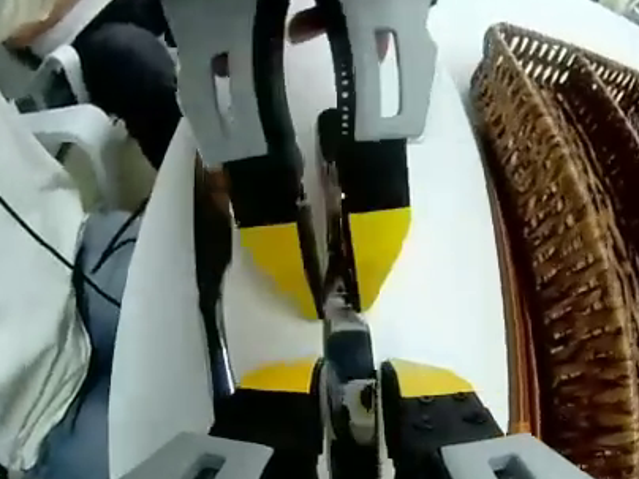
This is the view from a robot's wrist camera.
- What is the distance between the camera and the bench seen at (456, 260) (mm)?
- 146 mm
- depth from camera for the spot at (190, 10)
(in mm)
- 78 mm
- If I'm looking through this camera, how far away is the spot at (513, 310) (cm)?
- 13 cm
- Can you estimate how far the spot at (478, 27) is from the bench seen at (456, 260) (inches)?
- 10 in
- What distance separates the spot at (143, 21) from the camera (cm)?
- 66 cm
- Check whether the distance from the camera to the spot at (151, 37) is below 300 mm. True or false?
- false
